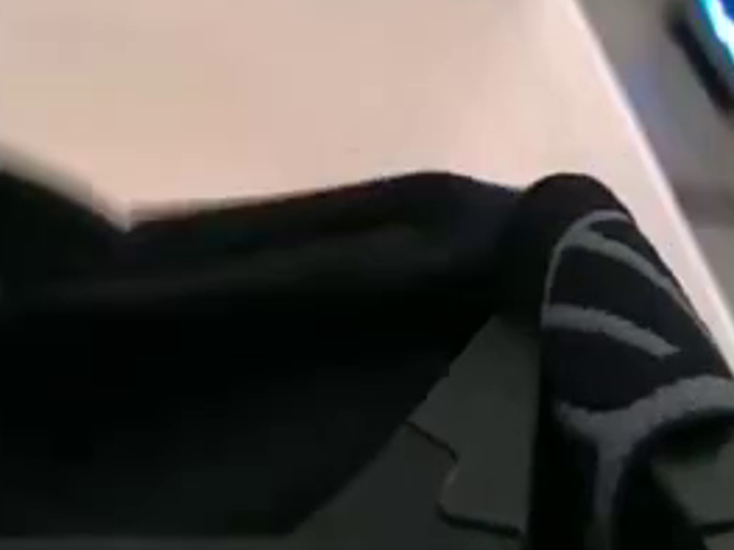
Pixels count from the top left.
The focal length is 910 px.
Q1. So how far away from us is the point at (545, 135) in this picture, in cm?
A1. Maybe 38.3 cm.

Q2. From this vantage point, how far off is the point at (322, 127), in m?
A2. Close to 0.443 m.

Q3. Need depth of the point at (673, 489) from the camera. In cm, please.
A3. 6.4 cm, roughly.

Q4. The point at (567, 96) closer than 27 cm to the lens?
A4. no

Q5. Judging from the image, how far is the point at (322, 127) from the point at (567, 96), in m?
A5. The distance is about 0.127 m.

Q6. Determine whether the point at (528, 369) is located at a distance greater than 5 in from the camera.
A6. no

